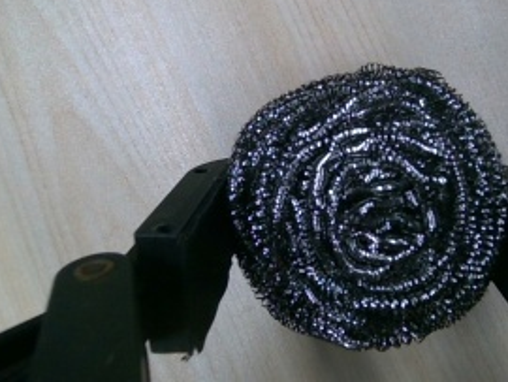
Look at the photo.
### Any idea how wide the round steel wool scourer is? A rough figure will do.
Somewhere near 5 centimetres.

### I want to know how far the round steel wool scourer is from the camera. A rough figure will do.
7 centimetres.

